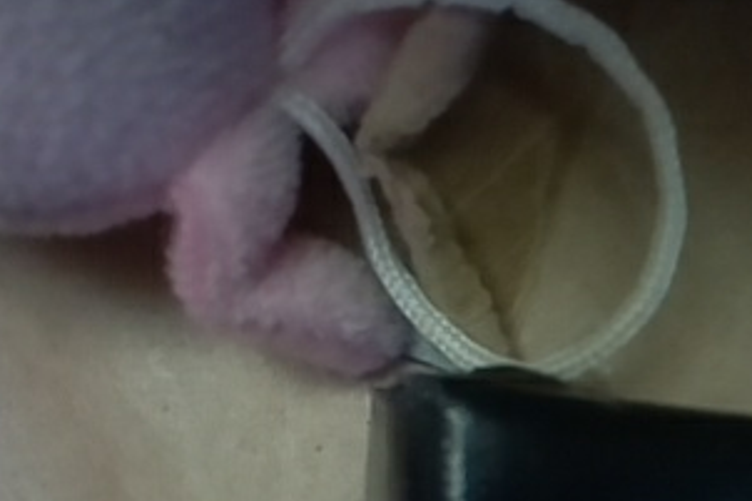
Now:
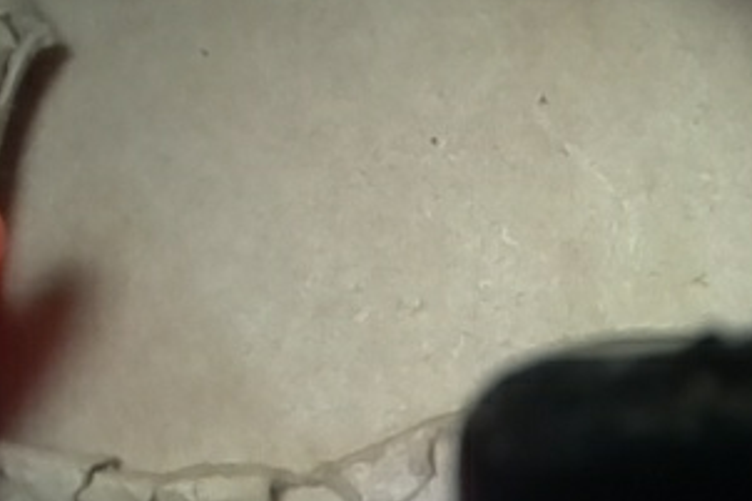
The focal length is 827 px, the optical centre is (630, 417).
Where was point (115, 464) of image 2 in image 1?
out of view
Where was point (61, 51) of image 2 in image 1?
out of view
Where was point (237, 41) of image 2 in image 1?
out of view
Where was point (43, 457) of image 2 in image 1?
out of view
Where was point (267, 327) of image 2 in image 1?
out of view
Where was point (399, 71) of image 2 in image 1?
out of view
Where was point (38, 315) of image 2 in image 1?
out of view
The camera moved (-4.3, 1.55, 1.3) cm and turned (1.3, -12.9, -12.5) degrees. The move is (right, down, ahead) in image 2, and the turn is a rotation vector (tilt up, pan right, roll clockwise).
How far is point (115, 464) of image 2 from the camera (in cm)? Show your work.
In image 1: out of view, so can't triangulate
Estimated depth: about 6.6 cm
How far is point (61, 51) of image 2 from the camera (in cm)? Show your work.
In image 1: out of view, so can't triangulate
Estimated depth: about 7.0 cm
